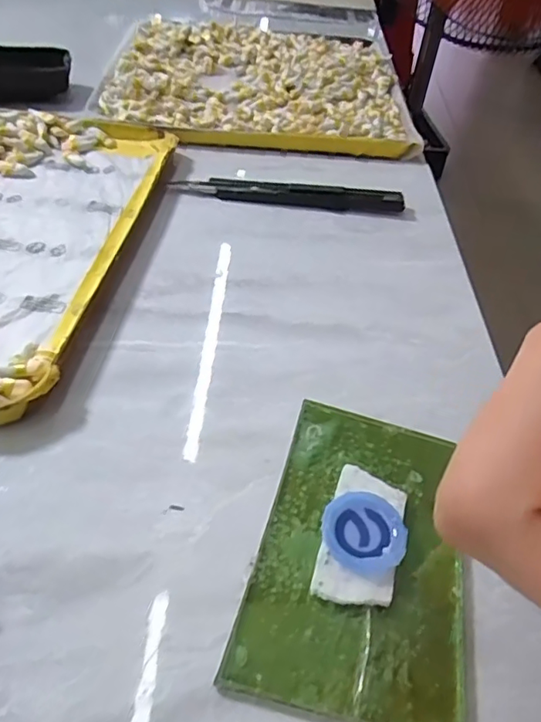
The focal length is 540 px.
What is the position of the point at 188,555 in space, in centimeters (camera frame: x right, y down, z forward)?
(-2.7, 6.4, 18.3)

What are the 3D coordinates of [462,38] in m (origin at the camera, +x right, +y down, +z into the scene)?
(0.264, -0.442, 0.718)

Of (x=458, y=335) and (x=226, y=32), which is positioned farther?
(x=226, y=32)

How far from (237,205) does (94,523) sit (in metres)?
0.210

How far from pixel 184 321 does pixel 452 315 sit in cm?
13.6

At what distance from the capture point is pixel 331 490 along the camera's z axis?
197 millimetres

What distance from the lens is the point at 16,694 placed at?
6.08 inches

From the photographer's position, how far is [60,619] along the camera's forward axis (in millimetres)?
167

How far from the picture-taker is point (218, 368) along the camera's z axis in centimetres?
24.0

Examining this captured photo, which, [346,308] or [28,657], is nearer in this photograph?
[28,657]

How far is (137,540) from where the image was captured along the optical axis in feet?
0.608

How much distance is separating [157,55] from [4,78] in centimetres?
12.4

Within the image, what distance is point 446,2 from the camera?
657 millimetres

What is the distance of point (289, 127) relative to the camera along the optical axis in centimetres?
38.0

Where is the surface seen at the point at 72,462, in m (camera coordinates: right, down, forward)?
(-0.073, 0.037, 0.204)

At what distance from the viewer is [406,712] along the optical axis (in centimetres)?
15.3

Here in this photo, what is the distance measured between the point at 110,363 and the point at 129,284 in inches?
2.15

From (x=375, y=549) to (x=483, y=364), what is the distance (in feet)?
0.364

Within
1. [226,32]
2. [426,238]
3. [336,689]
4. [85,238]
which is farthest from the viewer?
[226,32]

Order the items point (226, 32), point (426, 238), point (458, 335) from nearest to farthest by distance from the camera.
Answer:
point (458, 335) → point (426, 238) → point (226, 32)

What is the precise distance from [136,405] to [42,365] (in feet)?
0.133

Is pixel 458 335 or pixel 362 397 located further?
pixel 458 335

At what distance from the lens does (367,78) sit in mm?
448
